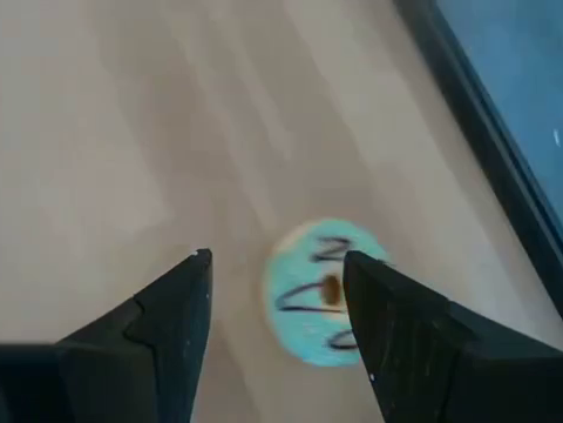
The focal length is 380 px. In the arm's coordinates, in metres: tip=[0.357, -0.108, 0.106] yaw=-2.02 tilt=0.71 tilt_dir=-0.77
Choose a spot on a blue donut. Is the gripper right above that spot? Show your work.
Blue donut: pixel (307, 311)
Going straight down, the gripper lands at: (208, 303)
Offset right in the image: about 0.050 m
Offset up in the image: about -0.006 m
Image right, in the arm's axes = (cos(yaw), sin(yaw)) = (cos(-2.02), sin(-2.02)) = (-0.434, -0.901)
Image up, in the arm's axes = (-sin(yaw), cos(yaw)) = (0.901, -0.434)
Move = offset right * image right + offset up * image up = 0.050 * (-0.434, -0.901) + (-0.006) * (0.901, -0.434) = (-0.027, -0.042) m
New position = tip + move = (0.357, -0.108) + (-0.027, -0.042) = (0.330, -0.150) m
Length of the move = sqrt((-0.027)^2 + (-0.042)^2) = 0.050 m
Lined up (within 0.02 m)? 0.050 >= 0.02, so no
